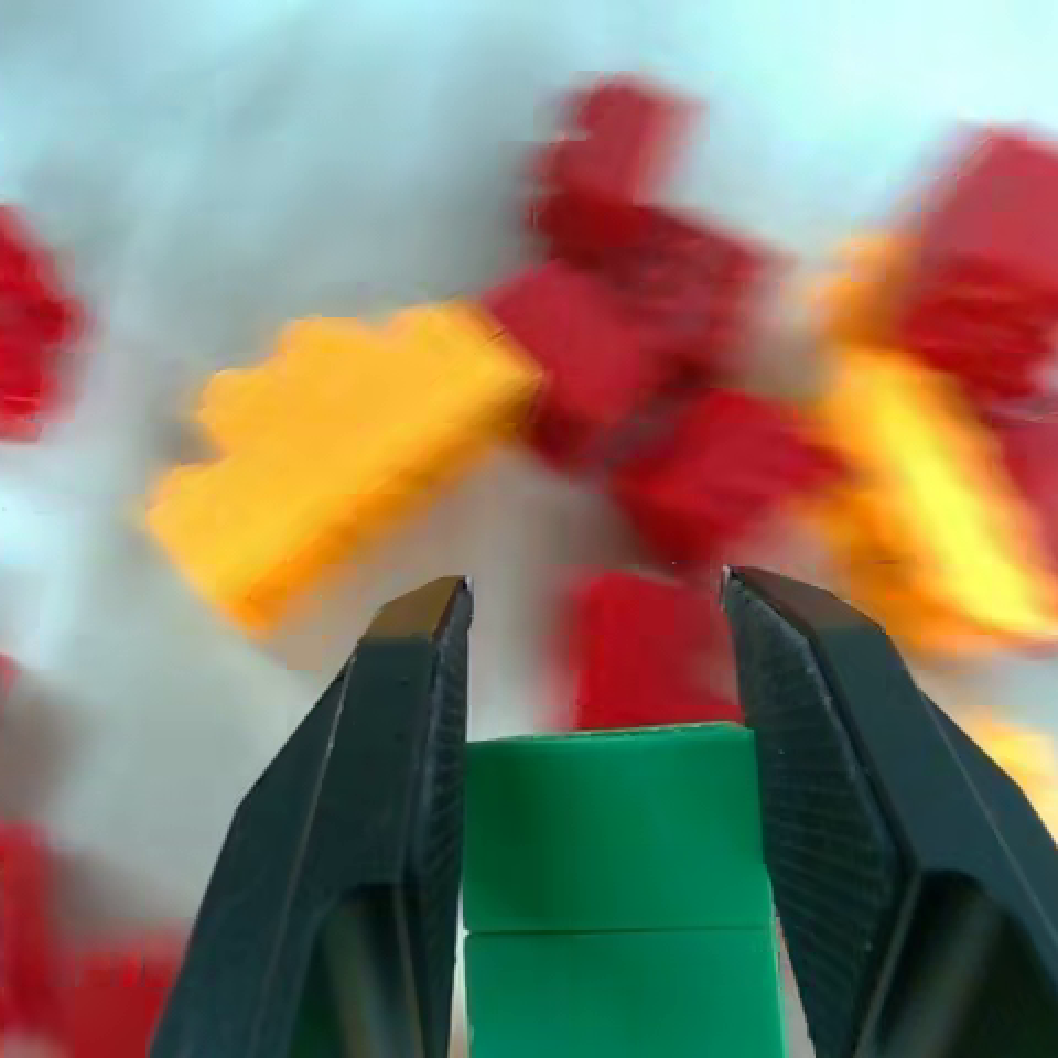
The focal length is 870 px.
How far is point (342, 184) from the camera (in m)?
0.194
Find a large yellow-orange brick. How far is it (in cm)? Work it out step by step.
Location: (340, 430)
Endpoints: (174, 558), (474, 310)
Size in the image = √((474 − 174)² + (558 − 310)²) = 389 px
Real size ≈ 6.5 cm
Depth = focal length × real size ÷ size in the image = 870 × 6.5 ÷ 389 = 14.5 cm
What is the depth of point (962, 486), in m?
0.151
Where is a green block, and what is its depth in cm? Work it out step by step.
Location: (600, 832)
Endpoints: (612, 733), (618, 929)
Size in the image = √((618 − 612)² + (929 − 733)²) = 196 px
Real size ≈ 1.9 cm
Depth = focal length × real size ÷ size in the image = 870 × 1.9 ÷ 196 = 8.4 cm
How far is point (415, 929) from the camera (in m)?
0.061
